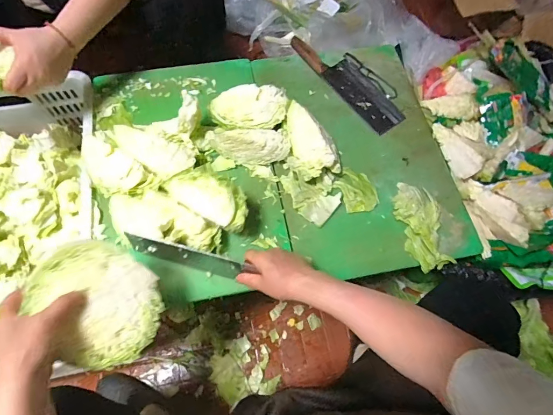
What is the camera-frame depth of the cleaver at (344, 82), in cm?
81.7
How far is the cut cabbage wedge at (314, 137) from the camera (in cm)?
70.6
